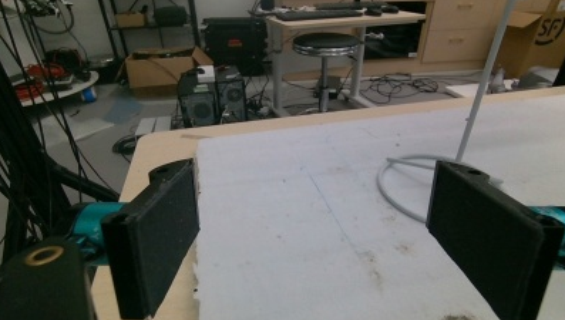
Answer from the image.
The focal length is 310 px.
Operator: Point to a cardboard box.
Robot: <547, 27>
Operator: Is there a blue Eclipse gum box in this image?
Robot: no
